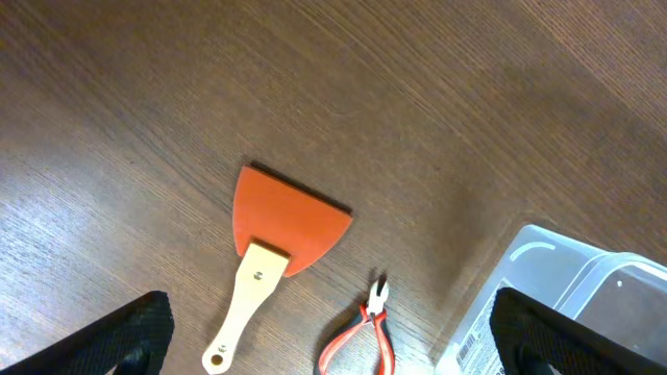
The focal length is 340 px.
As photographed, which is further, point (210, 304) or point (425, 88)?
point (210, 304)

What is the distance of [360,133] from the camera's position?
10.65 inches

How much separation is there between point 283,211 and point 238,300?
0.280ft

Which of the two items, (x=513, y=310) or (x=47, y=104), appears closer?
(x=513, y=310)

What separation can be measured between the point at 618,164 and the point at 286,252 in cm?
28.4

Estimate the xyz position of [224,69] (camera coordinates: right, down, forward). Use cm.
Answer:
(-8.5, -9.2, 26.1)

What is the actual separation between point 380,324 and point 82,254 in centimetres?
26.5

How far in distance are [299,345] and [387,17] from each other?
28.6cm

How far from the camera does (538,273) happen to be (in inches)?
11.54

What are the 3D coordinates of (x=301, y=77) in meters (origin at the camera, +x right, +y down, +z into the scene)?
(-0.026, -0.086, 0.263)

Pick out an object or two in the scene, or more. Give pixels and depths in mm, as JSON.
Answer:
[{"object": "scraper", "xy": [283, 231], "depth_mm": 277}]

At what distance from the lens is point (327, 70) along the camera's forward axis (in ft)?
0.858

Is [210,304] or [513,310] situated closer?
[513,310]

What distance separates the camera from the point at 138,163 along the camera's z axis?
0.274 meters

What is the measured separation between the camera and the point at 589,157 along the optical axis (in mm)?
275

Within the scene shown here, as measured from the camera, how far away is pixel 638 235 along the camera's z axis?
0.288 m

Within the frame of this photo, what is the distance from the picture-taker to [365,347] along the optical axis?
12.05 inches

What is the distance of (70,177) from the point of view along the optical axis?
0.907 ft
